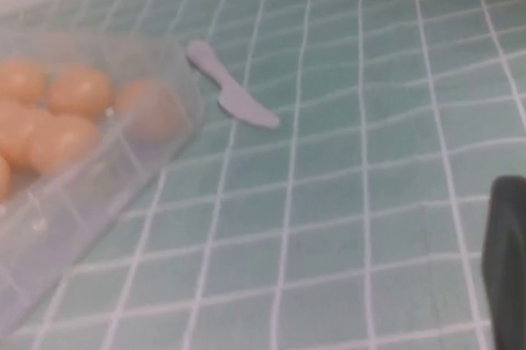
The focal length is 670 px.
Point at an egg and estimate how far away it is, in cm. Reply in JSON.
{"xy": [82, 89], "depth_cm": 52.2}
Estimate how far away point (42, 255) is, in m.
0.393
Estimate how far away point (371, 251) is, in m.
0.341
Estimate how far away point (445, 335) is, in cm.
28.9
